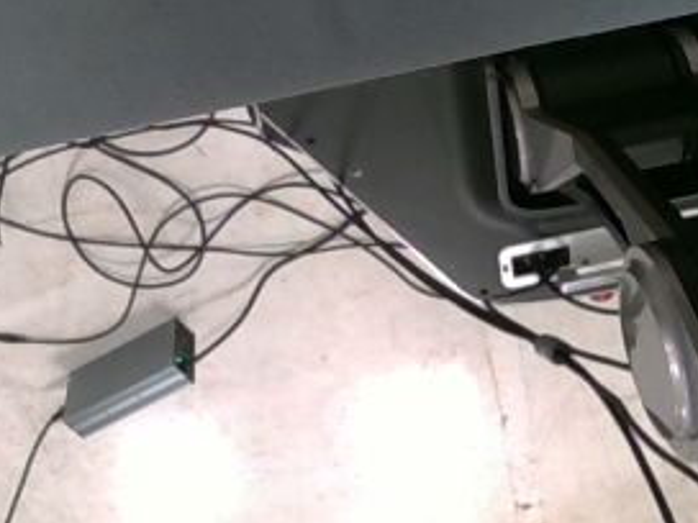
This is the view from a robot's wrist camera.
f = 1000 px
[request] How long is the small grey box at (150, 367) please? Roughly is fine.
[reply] Looks like 20 centimetres.
